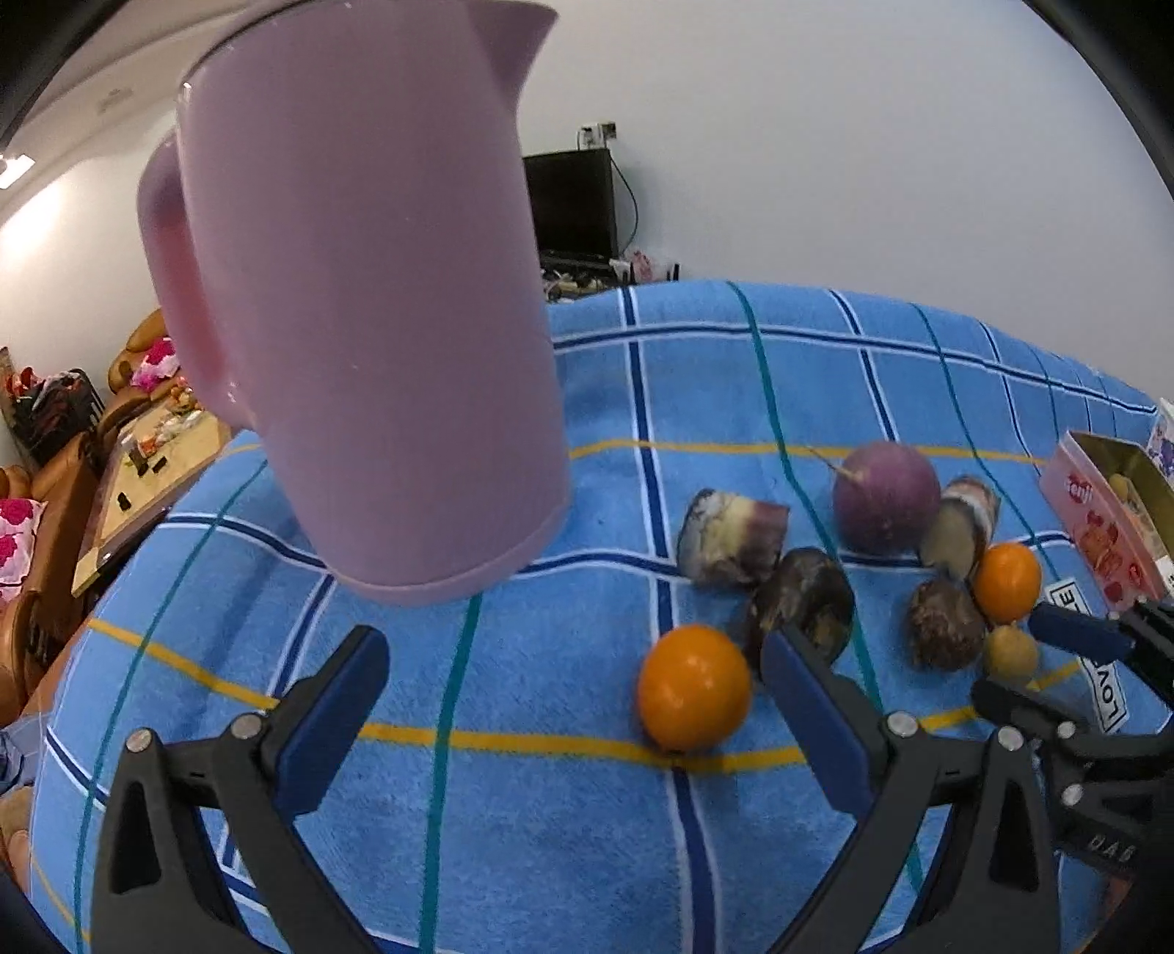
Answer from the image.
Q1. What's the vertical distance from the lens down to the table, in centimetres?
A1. 13.8

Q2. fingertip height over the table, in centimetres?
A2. 2.8

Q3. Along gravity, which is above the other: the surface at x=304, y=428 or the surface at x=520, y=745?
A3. surface at x=304, y=428

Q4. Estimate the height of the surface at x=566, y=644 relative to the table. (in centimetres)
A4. 0.0

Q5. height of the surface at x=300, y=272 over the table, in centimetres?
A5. 13.5

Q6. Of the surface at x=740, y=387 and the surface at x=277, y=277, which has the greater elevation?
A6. surface at x=277, y=277

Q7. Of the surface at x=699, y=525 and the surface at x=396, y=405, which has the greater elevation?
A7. surface at x=396, y=405

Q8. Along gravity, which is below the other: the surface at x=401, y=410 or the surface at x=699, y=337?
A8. surface at x=699, y=337

